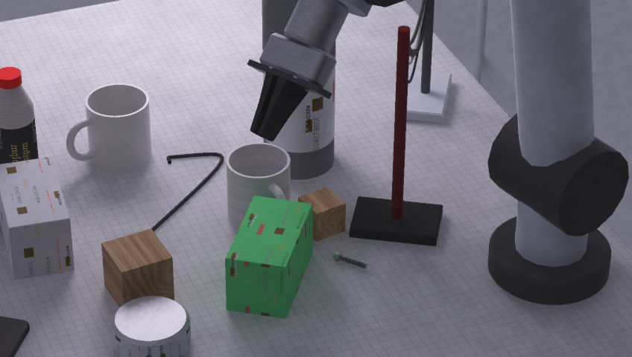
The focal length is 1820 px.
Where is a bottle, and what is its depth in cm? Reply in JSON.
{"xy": [16, 119], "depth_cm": 215.8}
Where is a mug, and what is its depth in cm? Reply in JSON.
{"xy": [256, 177], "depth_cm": 210.9}
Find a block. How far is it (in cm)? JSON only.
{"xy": [137, 268], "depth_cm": 199.6}
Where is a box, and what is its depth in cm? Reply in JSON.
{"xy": [269, 256], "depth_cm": 199.3}
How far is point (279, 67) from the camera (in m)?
1.71
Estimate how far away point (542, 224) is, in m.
2.01
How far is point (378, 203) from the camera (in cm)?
217.7
